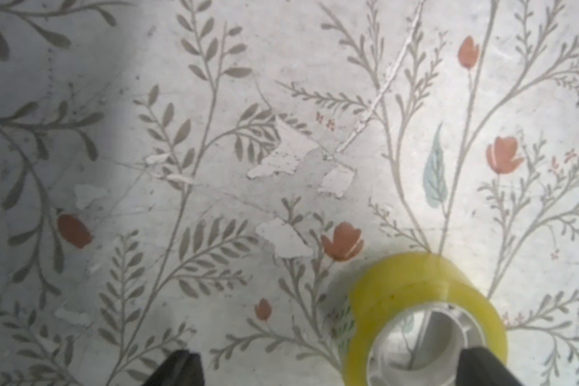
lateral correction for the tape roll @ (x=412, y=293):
Right
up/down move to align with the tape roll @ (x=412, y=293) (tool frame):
Up 0.009 metres
